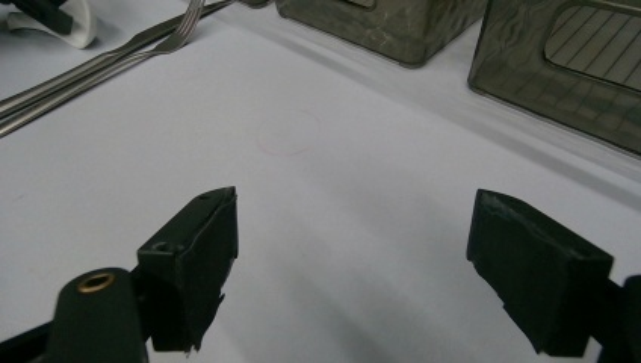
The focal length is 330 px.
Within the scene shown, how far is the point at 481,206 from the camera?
3.56 inches

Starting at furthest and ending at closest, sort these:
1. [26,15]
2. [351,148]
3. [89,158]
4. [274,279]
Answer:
1. [26,15]
2. [89,158]
3. [351,148]
4. [274,279]

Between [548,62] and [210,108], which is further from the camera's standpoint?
[210,108]

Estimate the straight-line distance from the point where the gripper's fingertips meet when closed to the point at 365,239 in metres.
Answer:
0.044

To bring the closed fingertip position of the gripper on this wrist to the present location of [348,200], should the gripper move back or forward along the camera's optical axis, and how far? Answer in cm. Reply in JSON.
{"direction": "forward", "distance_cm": 5.1}

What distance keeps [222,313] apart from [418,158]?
0.395ft

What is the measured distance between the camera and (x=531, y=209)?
7.9 cm

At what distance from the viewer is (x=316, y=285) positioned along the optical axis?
0.139m

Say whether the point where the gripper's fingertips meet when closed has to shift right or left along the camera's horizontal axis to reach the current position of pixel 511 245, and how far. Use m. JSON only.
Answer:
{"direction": "right", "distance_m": 0.037}

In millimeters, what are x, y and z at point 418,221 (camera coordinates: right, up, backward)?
(45, -18, -152)

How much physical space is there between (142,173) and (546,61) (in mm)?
225

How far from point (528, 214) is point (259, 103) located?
0.584 feet

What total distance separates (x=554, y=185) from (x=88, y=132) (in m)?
0.281

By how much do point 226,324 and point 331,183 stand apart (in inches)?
3.21

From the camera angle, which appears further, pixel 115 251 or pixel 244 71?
pixel 244 71

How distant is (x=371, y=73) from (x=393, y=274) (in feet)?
0.464

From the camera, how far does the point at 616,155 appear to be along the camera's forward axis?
15.9 centimetres

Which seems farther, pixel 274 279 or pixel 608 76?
pixel 608 76

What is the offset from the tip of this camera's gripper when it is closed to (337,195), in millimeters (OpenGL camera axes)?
(0, -1, -54)

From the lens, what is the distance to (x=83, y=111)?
0.788ft

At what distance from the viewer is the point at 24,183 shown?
0.202 m

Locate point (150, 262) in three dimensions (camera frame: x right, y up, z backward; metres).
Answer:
(-0.031, -0.015, -0.060)

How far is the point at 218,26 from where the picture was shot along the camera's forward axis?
29.3cm

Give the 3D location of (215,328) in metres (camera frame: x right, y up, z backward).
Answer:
(-0.043, -0.060, -0.134)

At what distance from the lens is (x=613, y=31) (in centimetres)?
21.5

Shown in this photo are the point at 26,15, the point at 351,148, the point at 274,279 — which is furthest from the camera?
the point at 26,15

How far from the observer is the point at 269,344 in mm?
128
